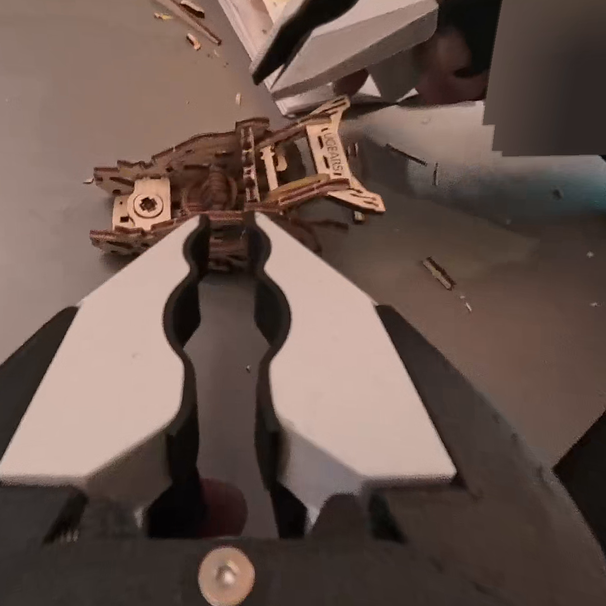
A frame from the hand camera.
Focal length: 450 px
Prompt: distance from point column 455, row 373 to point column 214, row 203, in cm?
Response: Looks like 12.2 centimetres.

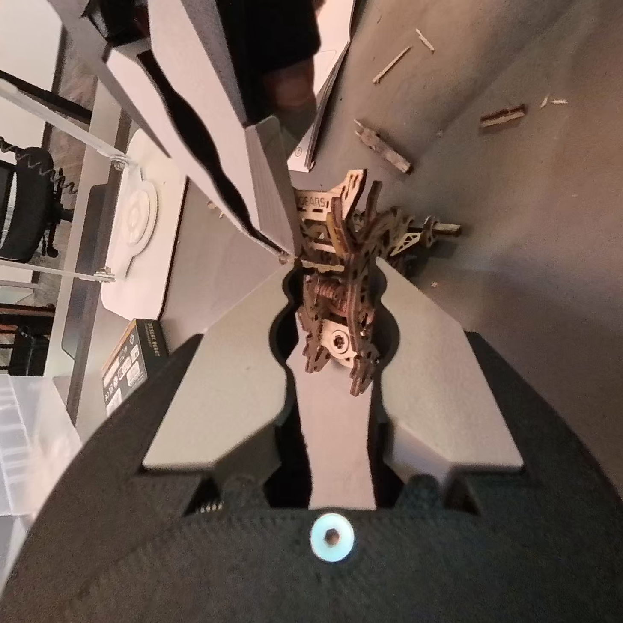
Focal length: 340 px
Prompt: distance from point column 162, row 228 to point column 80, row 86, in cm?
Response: Looks like 399.1 centimetres.

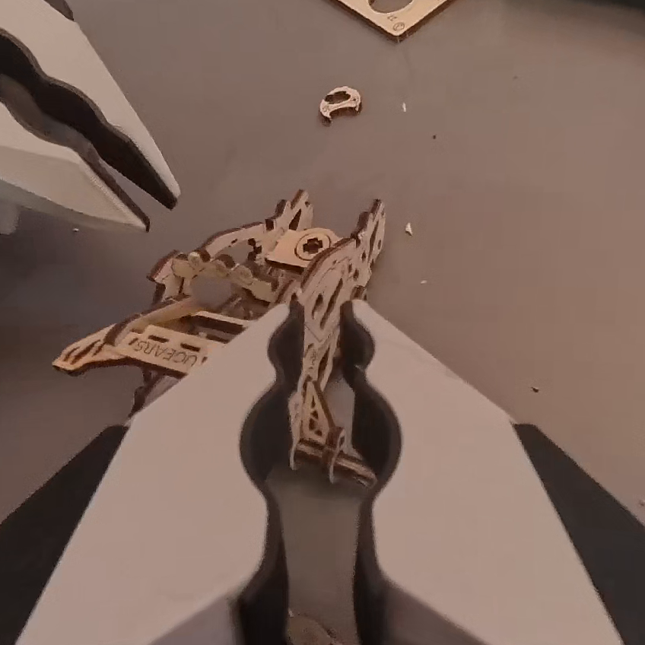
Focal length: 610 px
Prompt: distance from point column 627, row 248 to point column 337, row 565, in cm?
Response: Looks like 14.0 centimetres.

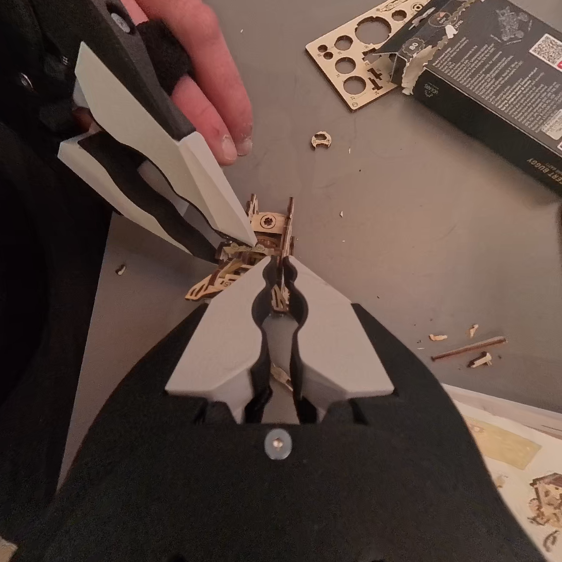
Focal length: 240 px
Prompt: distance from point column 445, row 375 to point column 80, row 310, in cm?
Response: Looks like 30.8 centimetres.

